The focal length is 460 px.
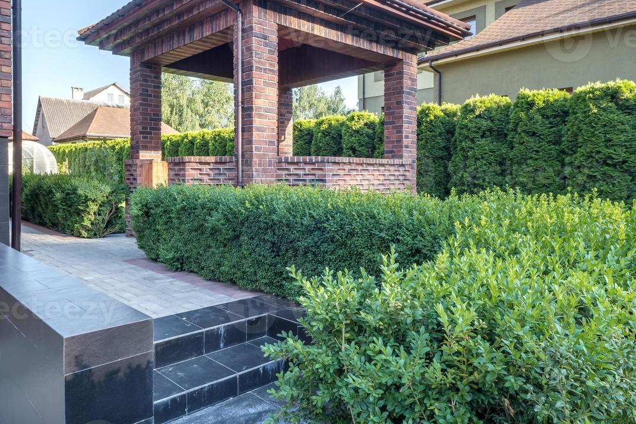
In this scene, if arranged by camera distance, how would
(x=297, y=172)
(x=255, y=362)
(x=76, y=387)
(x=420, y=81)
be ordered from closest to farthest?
(x=76, y=387) < (x=255, y=362) < (x=297, y=172) < (x=420, y=81)

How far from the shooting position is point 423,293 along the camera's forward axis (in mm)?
1537

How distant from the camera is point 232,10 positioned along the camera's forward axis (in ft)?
18.5

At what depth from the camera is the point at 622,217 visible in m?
2.94

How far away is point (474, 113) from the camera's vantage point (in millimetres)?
8241

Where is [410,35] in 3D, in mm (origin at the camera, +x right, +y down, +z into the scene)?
(1438, -2754, 7153)

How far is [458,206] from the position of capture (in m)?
3.37

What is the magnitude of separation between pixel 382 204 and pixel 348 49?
404cm

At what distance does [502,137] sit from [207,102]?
23.8 m

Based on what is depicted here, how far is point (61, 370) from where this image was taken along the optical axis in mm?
1824

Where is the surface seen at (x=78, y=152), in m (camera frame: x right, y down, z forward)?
(-7.06, -1.76, 13.13)

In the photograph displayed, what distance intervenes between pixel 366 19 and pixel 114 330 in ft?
18.9

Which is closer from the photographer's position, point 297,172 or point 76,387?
point 76,387

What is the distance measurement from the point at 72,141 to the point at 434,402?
29.2m

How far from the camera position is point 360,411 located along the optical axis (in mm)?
1393

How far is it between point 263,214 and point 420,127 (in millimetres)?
5705

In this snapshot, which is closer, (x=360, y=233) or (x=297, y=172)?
(x=360, y=233)

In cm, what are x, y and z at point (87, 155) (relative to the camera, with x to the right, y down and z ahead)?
(-533, -131, 1030)

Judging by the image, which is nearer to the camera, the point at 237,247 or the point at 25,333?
the point at 25,333

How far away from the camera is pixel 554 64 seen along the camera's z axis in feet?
35.5

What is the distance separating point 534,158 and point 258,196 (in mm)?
5234

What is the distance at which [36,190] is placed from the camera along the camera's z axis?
9.60 meters

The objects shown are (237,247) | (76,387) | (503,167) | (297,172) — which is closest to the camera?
(76,387)
